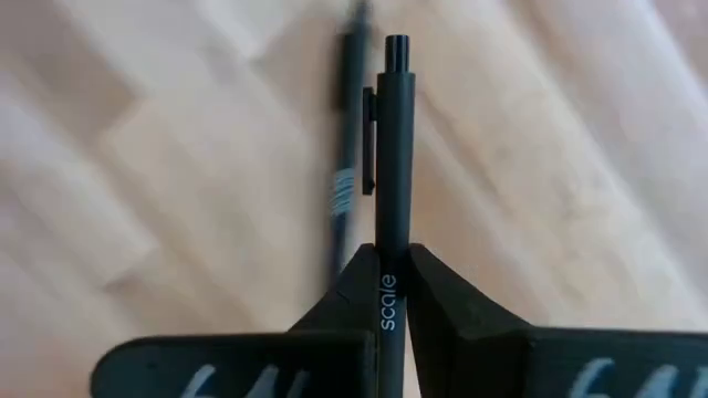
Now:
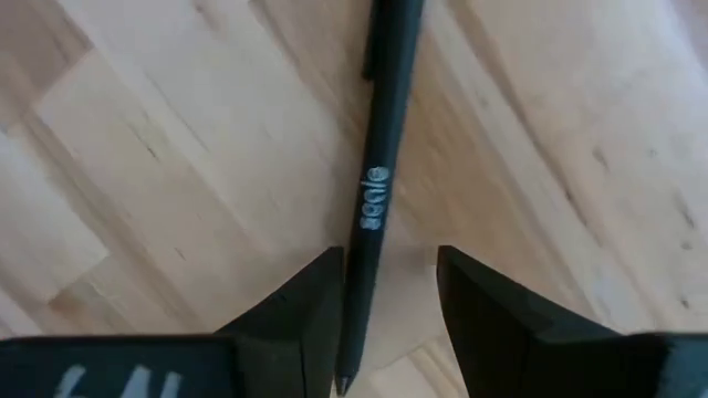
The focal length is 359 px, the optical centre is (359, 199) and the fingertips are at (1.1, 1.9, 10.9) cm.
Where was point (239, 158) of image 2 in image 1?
[248, 172]
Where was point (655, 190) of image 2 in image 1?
[542, 177]
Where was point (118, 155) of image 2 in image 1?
[163, 172]
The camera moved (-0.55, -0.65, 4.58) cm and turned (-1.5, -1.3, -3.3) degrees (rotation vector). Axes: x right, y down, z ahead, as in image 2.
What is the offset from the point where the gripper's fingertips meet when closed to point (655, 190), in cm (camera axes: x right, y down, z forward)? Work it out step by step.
Match in image 1: (542, 177)
Lens distortion: small
Corrected for the turn = (542, 177) rotated by (1.5, 1.3, 3.3) degrees = (554, 178)
Parallax in x = 554 - 655 = -101 px
Pixels from centre = 554 - 359 = 195 px
Depth = (focal length * move right - pixels from centre * move ahead) / parallax = (359 * (-0.55) - 195 * 4.58) / (-101) = (-197.45 - 893.1) / (-101) = -1090.55 / (-101) = 10.8 cm
Right of the camera = (x - centre x) * depth / focal length = (655 - 359) * 10.8 / 359 = 8.9 cm
Down from the camera = (y - centre y) * depth / focal length = (190 - 199) * 10.8 / 359 = -0.3 cm
From the fingertips = (right, down, depth) - fingertips = (8.9, -0.3, 10.8) - (1.1, 1.9, 10.9) = (7.8, -2.2, -0.1) cm
Between the fingers? no
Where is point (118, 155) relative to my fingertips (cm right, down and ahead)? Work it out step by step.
Match in image 1: (163, 172)
Lens distortion: small
Corrected for the turn = (163, 172) rotated by (1.5, 1.3, 3.3) degrees = (175, 152)
Parallax in x = 175 - 118 = 57 px
Pixels from centre = 175 - 359 = -184 px
Depth = (focal length * move right - pixels from centre * move ahead) / parallax = (359 * (-0.55) - (-184) * 4.58) / 57 = (-197.45 - (-842.72)) / 57 = 645.27 / 57 = 11.3 cm
Right of the camera = (x - centre x) * depth / focal length = (118 - 359) * 11.3 / 359 = -7.6 cm
Down from the camera = (y - centre y) * depth / focal length = (155 - 199) * 11.3 / 359 = -1.4 cm
From the fingertips = (right, down, depth) - fingertips = (-7.6, -1.4, 11.3) - (1.1, 1.9, 10.9) = (-8.7, -3.3, 0.4) cm
Between the fingers? no
